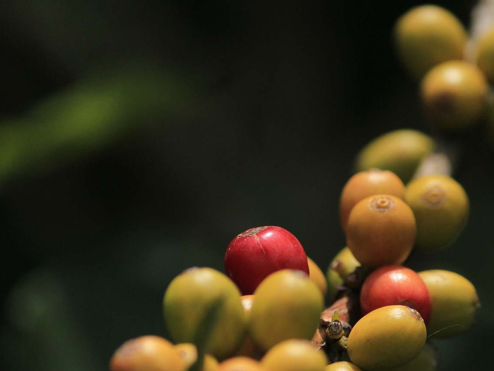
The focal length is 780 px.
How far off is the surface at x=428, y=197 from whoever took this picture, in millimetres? 179 millimetres.
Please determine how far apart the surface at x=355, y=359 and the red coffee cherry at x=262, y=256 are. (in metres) 0.027 metres.
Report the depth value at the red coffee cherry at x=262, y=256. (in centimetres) 15.6 centimetres.
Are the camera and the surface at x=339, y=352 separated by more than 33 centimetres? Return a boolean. False
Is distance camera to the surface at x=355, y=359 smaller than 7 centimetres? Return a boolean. False
